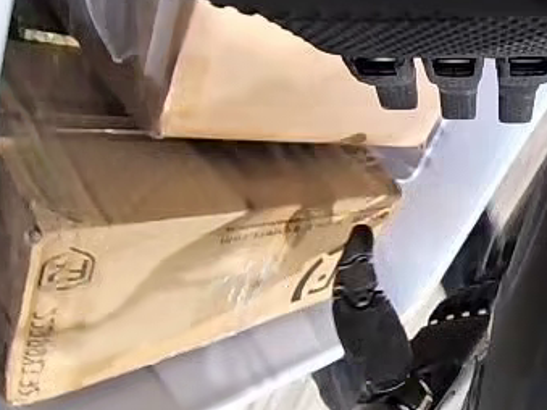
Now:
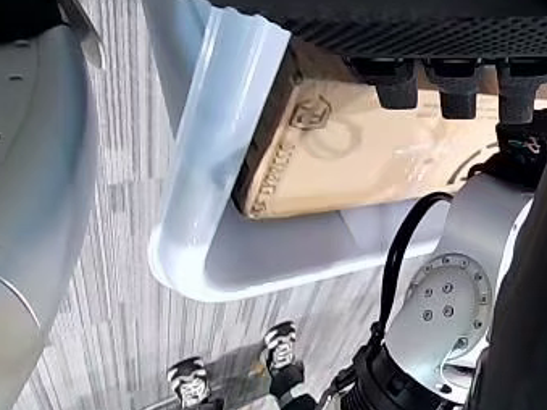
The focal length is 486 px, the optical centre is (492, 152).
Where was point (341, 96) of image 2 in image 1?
[109, 242]
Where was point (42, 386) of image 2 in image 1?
out of view
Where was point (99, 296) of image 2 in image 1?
out of view
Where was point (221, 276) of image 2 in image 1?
out of view
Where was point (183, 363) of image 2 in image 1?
out of view
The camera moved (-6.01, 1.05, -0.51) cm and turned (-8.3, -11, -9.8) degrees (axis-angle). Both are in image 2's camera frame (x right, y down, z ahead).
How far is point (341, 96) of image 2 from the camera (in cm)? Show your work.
Same point in image 1: (109, 242)
Lens distortion: small
Corrected for the turn = (109, 242) rotated by (8.3, 11, 9.8) degrees = (241, 114)
Shift in x = 241 − 341 = -100 px
Pixels from centre = 241 − 492 = -251 px
Depth = (focal length × move right − pixels from centre × move ahead) / shift = (486 × (-6.01) − (-251) × (-0.51)) / (-100) = (-2920.86 − 128.01) / (-100) = -3048.87 / (-100) = 30.5 cm
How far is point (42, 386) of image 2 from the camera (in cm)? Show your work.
Same point in image 1: out of view, so can't triangulate
Estimated depth ≈ 117.6 cm
